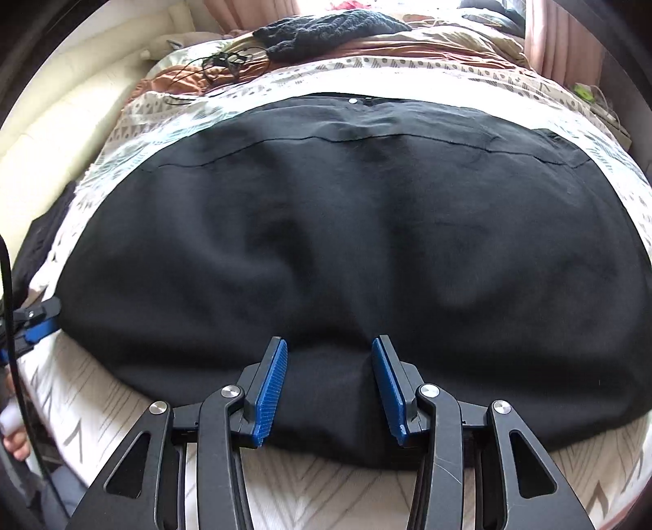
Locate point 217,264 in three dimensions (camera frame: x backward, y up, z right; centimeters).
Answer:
(-12.6, 0.8, -6.0)

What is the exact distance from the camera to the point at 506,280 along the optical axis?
0.331 feet

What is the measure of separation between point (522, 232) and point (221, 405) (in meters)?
0.164

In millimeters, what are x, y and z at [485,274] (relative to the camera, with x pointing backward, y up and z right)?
(-105, 3, 76)

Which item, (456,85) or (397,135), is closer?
(397,135)

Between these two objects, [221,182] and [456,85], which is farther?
[456,85]

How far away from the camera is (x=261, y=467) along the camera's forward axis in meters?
0.086

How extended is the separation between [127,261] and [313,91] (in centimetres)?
39.4

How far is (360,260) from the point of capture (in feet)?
0.392

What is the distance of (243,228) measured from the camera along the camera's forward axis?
140 millimetres

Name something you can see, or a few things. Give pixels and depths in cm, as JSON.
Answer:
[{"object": "large dark garment", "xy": [354, 244], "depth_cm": 12.4}]

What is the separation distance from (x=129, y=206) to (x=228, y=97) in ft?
1.494

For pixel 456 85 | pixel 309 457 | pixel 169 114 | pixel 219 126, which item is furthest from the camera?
pixel 169 114

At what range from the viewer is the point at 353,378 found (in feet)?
0.322

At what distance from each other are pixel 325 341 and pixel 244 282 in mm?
49

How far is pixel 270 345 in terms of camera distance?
0.328 ft

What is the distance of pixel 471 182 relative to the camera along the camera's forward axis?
138 millimetres

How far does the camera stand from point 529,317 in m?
0.090
